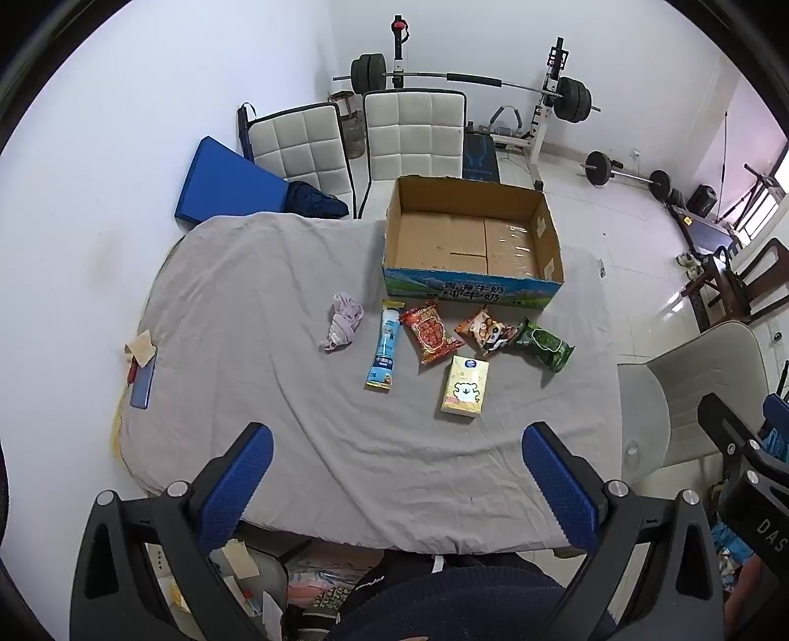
Horizontal move in the image needed to bring the crumpled purple cloth near column 342, row 321 to the green pack near column 545, row 345: right.
Toward the red snack bag near column 427, row 333, the grey cloth near column 276, row 394 needs a camera-frame move of 278 mm right, 114 mm up and 20 mm forward.
From the camera's view, relative to the crumpled purple cloth near column 342, row 321, the yellow tissue pack near column 463, row 387 is on the right.
If the crumpled purple cloth near column 342, row 321 were picked up and set down at the orange snack bag near column 486, row 329, it would have traveled across the image to the right.
